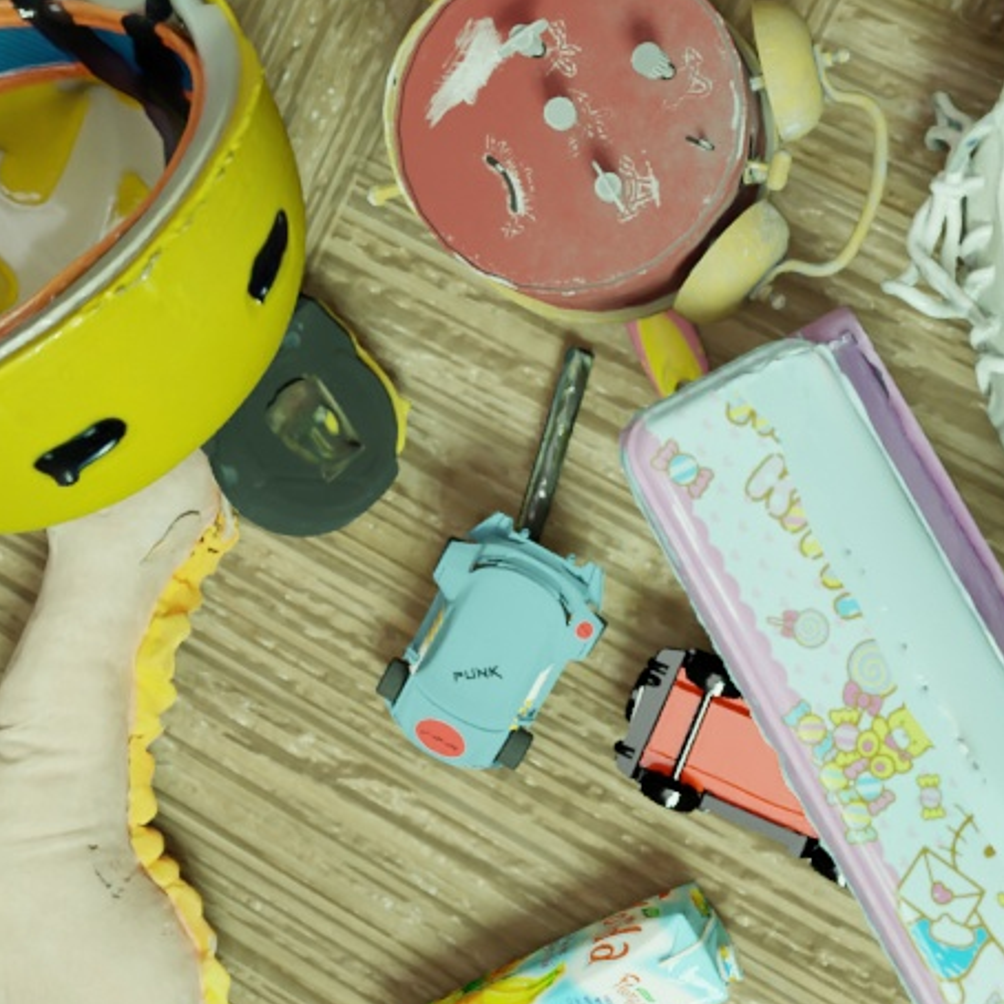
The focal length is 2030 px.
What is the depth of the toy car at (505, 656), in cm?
68.6
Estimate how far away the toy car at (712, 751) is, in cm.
67.0
